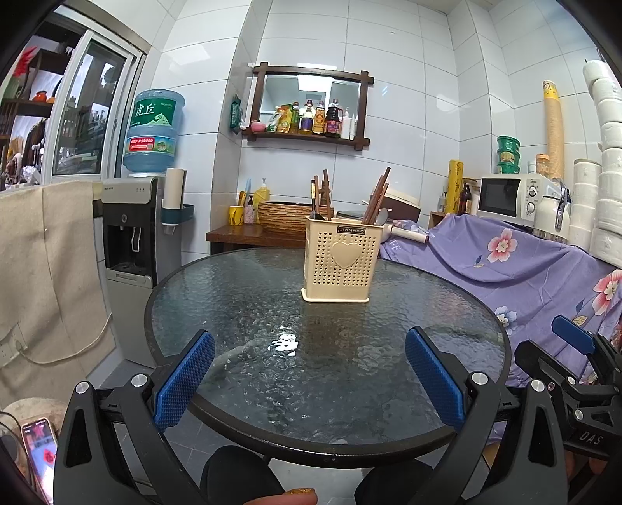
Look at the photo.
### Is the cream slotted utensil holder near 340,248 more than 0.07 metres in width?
Yep

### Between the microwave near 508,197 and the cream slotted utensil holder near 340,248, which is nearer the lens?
The cream slotted utensil holder

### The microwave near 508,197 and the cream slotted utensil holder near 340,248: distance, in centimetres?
102.4 centimetres

